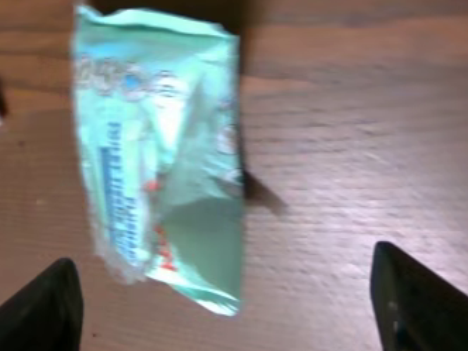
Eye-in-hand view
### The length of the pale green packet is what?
End to end, the pale green packet spans about 100 mm.

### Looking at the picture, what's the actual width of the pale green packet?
For the pale green packet, the width is 61 mm.

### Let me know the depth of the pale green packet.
The pale green packet appears at a camera distance of 152 mm.

